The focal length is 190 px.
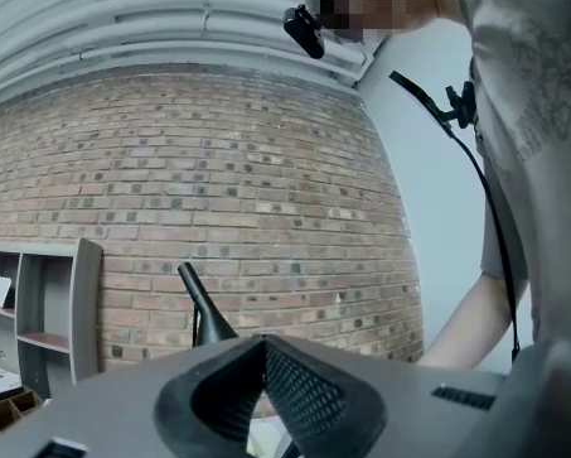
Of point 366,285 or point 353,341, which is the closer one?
point 353,341

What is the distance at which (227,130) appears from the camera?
0.781 m

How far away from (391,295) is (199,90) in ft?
4.525

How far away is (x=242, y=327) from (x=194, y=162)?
2.087 feet

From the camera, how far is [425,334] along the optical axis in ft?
2.563

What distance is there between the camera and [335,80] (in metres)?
1.282

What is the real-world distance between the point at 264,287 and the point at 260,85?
43.65 inches

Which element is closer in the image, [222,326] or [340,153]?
[222,326]

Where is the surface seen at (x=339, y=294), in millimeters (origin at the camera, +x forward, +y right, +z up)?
(698, 210, -247)

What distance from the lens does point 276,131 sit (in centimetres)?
86.9

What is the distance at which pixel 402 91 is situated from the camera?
979 millimetres

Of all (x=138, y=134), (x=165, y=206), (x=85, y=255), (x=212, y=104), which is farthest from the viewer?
(x=212, y=104)

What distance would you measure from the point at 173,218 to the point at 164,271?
0.184 m

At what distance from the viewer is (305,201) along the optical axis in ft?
2.566

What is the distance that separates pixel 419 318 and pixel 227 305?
0.911 m

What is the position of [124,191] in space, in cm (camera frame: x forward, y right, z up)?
(55.0, -58.5, 14.9)

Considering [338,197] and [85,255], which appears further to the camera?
[338,197]

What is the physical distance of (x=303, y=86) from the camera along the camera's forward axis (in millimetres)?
1102

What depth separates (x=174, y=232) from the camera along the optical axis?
1.871 ft

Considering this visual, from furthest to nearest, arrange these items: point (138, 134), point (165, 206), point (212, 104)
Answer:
point (212, 104), point (138, 134), point (165, 206)

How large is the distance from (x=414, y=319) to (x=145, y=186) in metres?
1.304

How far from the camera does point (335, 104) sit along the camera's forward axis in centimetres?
113.9

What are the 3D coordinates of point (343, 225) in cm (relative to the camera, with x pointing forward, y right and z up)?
(80.7, 24.7, 1.7)
